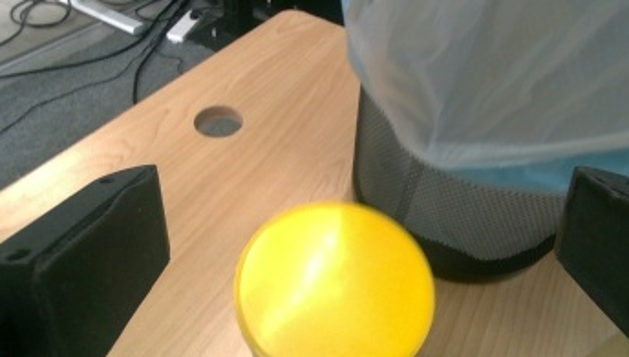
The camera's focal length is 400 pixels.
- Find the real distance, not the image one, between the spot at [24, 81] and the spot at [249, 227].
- About 149.5 centimetres
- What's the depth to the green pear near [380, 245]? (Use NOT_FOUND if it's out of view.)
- NOT_FOUND
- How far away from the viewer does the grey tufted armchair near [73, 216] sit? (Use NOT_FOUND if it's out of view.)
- NOT_FOUND
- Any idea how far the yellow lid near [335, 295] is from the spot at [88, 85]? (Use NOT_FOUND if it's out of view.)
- About 156.3 centimetres
